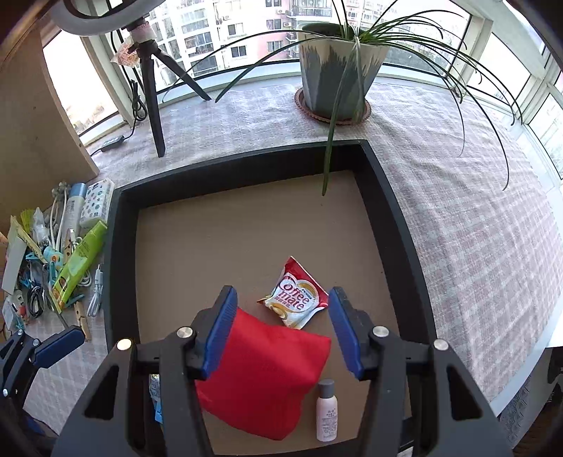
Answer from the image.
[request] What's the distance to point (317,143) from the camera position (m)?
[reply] 0.226 m
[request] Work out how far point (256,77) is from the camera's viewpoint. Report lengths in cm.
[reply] 35.4 cm
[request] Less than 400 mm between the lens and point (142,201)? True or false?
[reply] true
